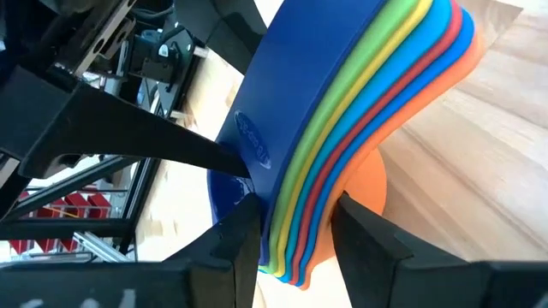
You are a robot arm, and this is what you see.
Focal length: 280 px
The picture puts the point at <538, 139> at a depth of 10.5 cm.
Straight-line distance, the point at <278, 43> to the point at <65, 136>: 7.2 cm.
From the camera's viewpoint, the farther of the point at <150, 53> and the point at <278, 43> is the point at <150, 53>.
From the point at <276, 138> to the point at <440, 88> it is 4.9 cm.
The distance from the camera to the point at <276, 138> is 9.3 cm.
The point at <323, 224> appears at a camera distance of 10.3 cm.
